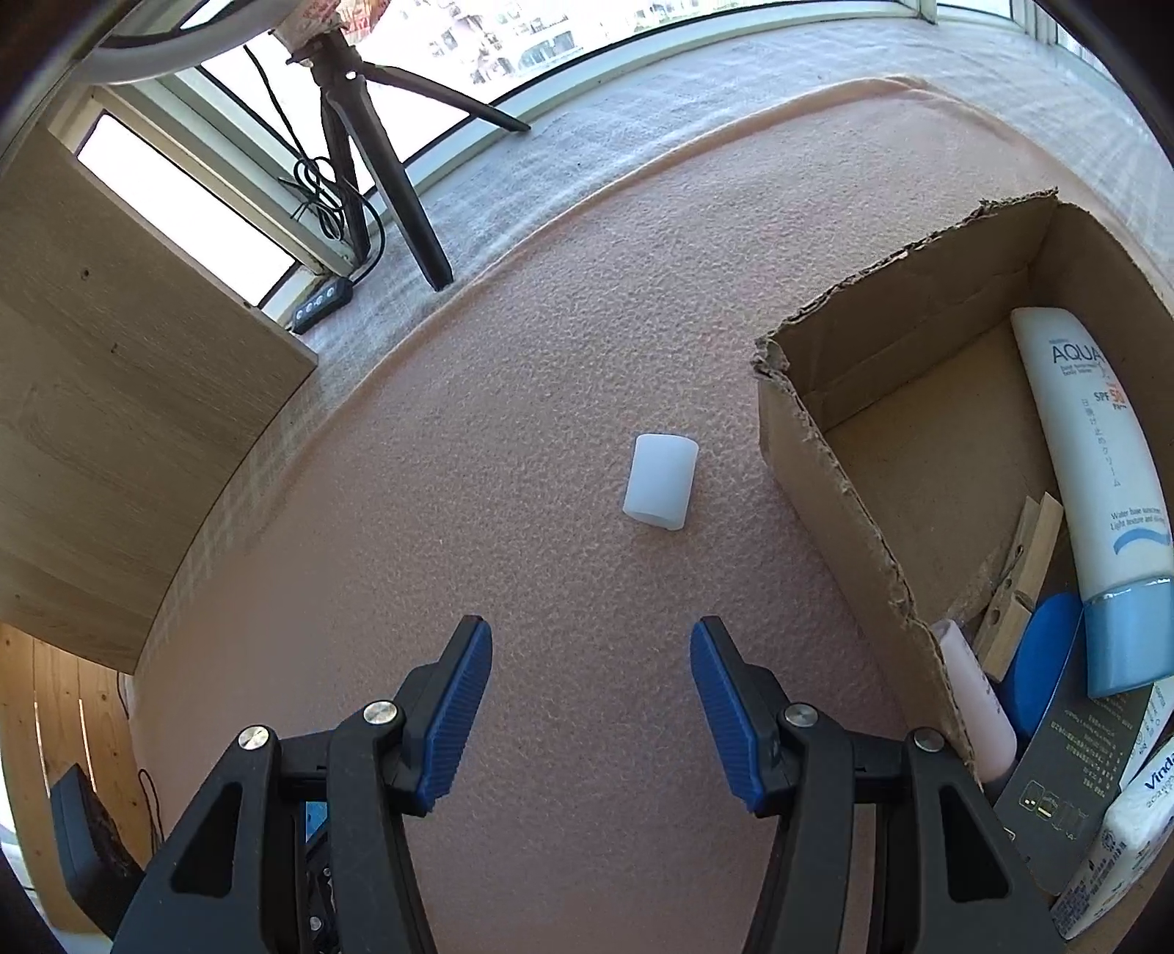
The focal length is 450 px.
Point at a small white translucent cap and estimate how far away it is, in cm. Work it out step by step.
Position in the image: (658, 485)
Opposite edges: (651, 524), (669, 434)
Size in the image = sqrt((669 - 651)^2 + (524 - 434)^2) = 92 px
Actual size: about 3.0 cm
Depth = focal length * actual size / size in the image = 450 * 3.0 / 92 = 14.7 cm
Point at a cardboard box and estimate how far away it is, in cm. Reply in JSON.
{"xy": [902, 439], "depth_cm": 12.2}
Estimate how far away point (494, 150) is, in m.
0.28
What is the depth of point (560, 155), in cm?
24.5
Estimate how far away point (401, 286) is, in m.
0.26
